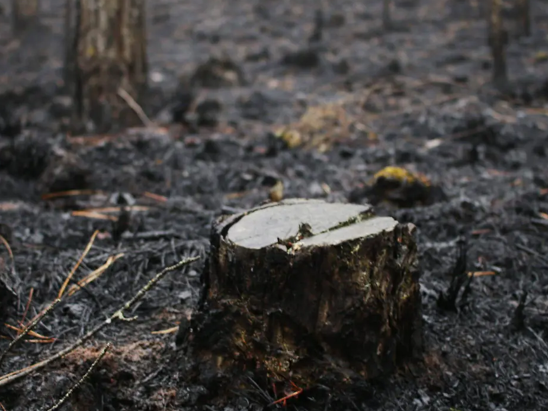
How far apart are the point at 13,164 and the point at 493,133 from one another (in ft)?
13.8

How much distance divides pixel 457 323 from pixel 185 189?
7.79ft

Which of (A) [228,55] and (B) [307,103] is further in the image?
(A) [228,55]

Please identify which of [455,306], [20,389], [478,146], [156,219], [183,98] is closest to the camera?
[20,389]

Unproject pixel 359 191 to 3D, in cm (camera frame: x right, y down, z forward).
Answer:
(60, -10, 455)

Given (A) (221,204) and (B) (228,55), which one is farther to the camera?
(B) (228,55)

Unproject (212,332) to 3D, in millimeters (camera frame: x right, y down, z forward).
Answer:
(-220, 457, 2358)

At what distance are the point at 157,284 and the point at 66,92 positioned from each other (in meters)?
7.15

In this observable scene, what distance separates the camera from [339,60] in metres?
10.7

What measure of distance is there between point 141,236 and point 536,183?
2980mm

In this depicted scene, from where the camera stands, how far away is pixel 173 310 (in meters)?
2.84

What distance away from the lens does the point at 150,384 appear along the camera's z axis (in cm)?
238

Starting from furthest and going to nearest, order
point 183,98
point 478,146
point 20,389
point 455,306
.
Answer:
point 183,98 → point 478,146 → point 455,306 → point 20,389

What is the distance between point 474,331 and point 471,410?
0.48m

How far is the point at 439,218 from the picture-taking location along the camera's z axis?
4.02 m

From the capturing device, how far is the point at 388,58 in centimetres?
1053

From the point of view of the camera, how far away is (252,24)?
1273 cm

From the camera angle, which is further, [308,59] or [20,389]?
[308,59]

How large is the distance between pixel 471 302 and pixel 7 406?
1976mm

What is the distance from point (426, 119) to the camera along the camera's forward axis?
708 centimetres

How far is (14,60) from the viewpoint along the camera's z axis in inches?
460

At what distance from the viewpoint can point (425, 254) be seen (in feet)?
11.4

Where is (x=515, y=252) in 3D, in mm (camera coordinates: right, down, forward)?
(1313, 254, 3549)
